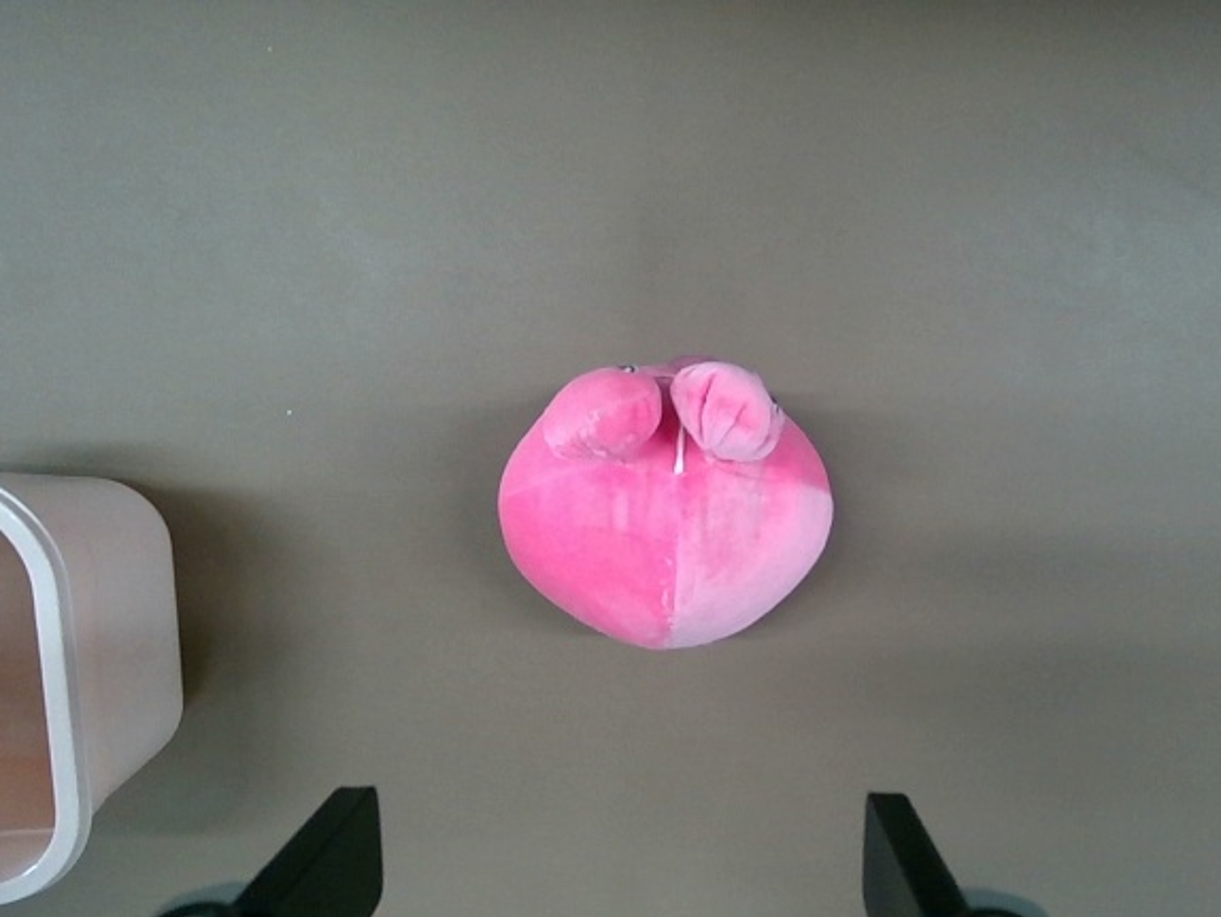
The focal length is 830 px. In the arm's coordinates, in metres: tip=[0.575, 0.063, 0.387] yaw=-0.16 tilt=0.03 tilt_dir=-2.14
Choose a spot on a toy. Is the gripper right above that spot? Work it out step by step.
Toy: at (666, 511)
Spot straight below the gripper: (665, 560)
Offset right in the picture ≈ 0.001 m
Offset up in the picture ≈ 0.025 m
Picture right, in the arm's axes = (cos(yaw), sin(yaw)) = (cos(-0.16), sin(-0.16)) = (0.987, -0.159)
Picture up, in the arm's axes = (-sin(yaw), cos(yaw)) = (0.159, 0.987)
Move = offset right · picture right + offset up · picture up = 0.001 · (0.987, -0.159) + 0.025 · (0.159, 0.987) = (0.005, 0.025) m
New position = tip + move = (0.575, 0.063) + (0.005, 0.025) = (0.580, 0.088) m
Distance to move = √(0.005² + 0.025²) = 0.025 m
Lined up (within 0.02 m)? 0.025 ≥ 0.02, so no
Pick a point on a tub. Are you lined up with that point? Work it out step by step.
Tub: at (86, 641)
Spot straight below the gripper: (665, 560)
Offset right in the picture ≈ -0.309 m
Offset up in the picture ≈ -0.043 m
Picture right, in the arm's axes = (cos(yaw), sin(yaw)) = (cos(-0.16), sin(-0.16)) = (0.987, -0.159)
Picture up, in the arm's axes = (-sin(yaw), cos(yaw)) = (0.159, 0.987)
Move = offset right · picture right + offset up · picture up = -0.309 · (0.987, -0.159) + (-0.043) · (0.159, 0.987) = (-0.312, 0.007) m
New position = tip + move = (0.575, 0.063) + (-0.312, 0.007) = (0.263, 0.070) m
Distance to move = √((-0.312)² + 0.007²) = 0.312 m
Lined up (within 0.02 m)? 0.312 ≥ 0.02, so no
